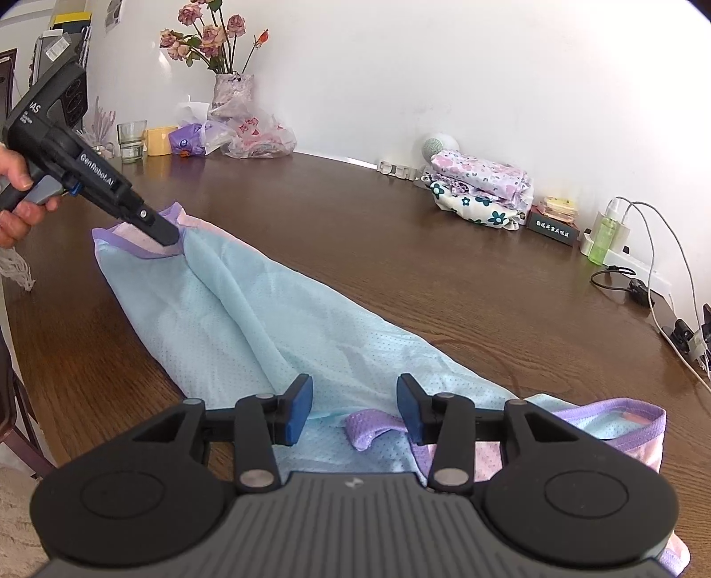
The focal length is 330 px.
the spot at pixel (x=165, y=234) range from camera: 23.4 centimeters
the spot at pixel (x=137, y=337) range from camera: 18.9 centimeters
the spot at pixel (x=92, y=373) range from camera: 15.4 centimeters
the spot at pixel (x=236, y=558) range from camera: 3.5 centimeters
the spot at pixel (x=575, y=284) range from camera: 37.8 centimeters
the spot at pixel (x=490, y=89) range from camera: 57.3 centimeters
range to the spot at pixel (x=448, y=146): 62.8 centimeters
